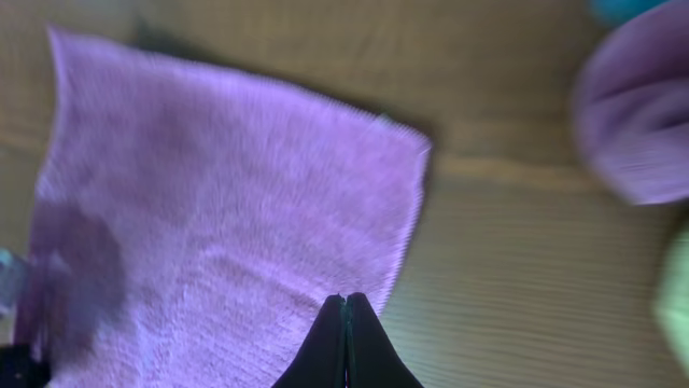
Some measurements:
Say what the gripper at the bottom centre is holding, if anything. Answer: Nothing that can be seen
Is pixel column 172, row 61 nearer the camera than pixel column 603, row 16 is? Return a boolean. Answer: false
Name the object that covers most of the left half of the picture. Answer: It is a purple cloth spread out on a wooden surface.
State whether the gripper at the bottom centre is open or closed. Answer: It looks closed
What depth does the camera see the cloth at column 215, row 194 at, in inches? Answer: Approximately 10.1 in.
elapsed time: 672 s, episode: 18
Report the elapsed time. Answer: The elapsed time is 672 s.
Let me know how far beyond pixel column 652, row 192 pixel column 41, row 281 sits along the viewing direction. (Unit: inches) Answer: That's about 4.5 in.
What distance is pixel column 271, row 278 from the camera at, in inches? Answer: Roughly 9.7 in.
